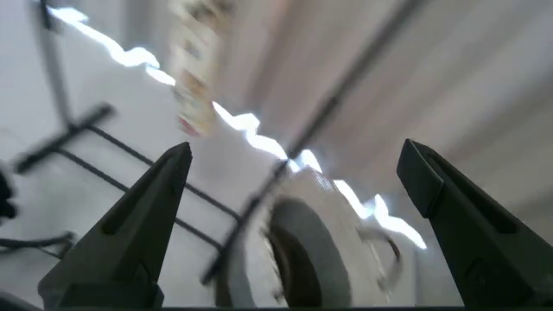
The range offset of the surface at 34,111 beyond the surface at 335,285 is 16 centimetres.
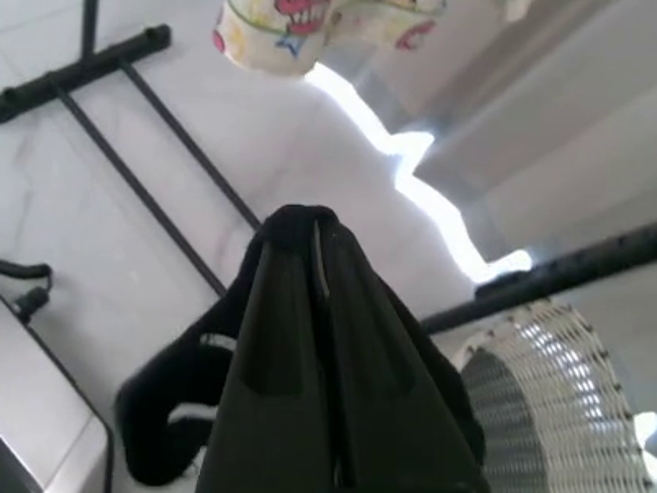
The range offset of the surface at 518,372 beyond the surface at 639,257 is 32 centimetres.
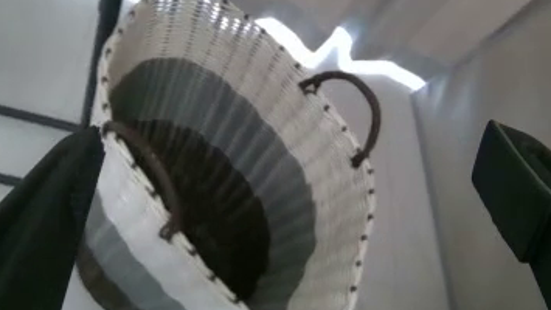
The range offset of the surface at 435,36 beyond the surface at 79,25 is 19 centimetres.
